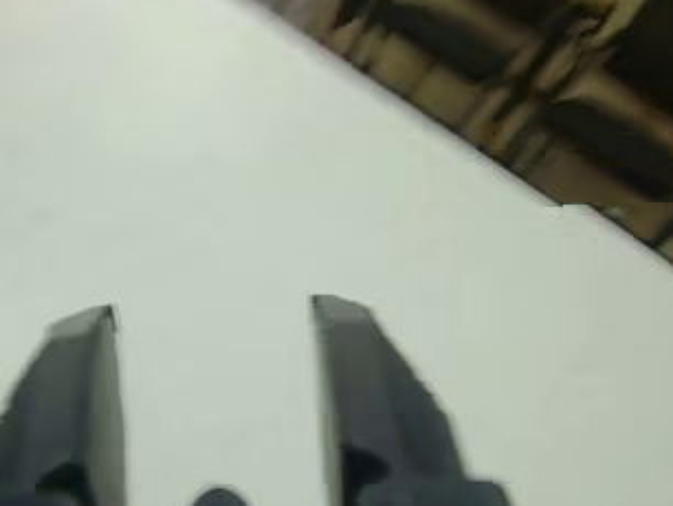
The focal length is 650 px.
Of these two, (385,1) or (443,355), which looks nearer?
(443,355)

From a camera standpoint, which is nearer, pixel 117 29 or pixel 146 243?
pixel 146 243

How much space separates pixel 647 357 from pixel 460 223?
0.460ft

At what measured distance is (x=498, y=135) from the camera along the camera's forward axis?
7.564 feet

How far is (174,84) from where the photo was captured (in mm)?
440

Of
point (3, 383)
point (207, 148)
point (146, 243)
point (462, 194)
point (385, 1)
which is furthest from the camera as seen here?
point (385, 1)

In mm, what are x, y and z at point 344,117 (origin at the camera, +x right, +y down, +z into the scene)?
(4, -100, 517)

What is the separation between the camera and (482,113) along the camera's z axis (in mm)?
2307

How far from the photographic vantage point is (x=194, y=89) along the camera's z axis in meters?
0.447

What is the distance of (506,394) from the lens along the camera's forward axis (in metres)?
0.336

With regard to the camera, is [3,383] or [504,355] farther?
[504,355]

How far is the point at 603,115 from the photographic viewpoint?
6.978ft

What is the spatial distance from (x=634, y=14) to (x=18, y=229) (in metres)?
2.236

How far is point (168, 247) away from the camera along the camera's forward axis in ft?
1.010

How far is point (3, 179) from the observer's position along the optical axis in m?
0.293

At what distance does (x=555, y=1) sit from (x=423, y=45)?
0.419 meters

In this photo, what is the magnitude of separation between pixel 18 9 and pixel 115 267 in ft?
0.817

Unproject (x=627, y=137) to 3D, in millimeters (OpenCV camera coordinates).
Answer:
(808, -313, 2048)

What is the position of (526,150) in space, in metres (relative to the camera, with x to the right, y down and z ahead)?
(0.600, -0.318, 2.288)

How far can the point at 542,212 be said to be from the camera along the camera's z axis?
0.536 m

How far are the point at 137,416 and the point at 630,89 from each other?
2230 millimetres

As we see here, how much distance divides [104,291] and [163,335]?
3.2 cm

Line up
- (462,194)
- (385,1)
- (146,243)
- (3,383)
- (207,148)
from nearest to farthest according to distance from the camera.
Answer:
(3,383), (146,243), (207,148), (462,194), (385,1)
